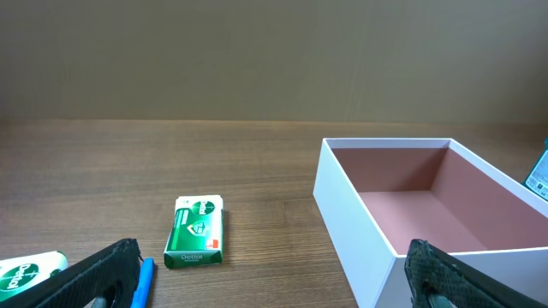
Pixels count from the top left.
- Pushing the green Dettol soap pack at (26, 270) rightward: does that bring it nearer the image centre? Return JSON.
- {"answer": "yes"}
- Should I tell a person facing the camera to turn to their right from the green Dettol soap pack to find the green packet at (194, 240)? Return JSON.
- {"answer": "no"}
